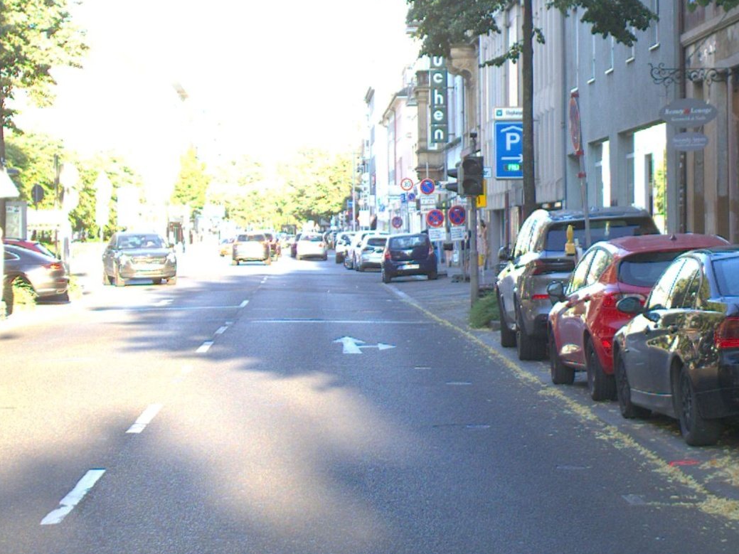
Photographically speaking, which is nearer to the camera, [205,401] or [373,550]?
[373,550]

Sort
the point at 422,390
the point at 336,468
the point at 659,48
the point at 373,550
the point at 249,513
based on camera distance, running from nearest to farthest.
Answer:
the point at 373,550
the point at 249,513
the point at 336,468
the point at 422,390
the point at 659,48

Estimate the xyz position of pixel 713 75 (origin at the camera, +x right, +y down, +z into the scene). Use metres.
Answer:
(5.26, -3.07, 37.35)

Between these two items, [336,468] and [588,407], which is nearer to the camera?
[336,468]

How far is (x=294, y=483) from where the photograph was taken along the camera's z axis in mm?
14910

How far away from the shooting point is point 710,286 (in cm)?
1819

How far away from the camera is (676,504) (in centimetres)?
1420

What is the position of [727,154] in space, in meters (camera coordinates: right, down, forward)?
(5.90, -2.00, 40.20)

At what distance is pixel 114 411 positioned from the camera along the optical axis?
20.8 m

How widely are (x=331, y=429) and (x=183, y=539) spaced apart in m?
7.08

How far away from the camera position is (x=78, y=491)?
14548 mm

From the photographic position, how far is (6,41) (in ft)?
164

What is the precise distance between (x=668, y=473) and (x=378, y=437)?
311 centimetres

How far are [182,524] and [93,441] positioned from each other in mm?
5016

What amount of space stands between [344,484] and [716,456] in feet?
9.89

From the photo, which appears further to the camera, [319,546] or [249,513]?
[249,513]

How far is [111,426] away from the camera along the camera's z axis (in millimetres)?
19341

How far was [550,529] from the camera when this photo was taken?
1290cm

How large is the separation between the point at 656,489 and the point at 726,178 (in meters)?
27.1

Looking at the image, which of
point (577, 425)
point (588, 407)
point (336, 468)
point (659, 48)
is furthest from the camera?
point (659, 48)

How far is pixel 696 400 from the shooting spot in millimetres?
17748

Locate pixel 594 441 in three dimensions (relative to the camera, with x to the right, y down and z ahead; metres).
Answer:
(1.71, 1.24, 18.51)

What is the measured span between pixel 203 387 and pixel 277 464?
774 centimetres
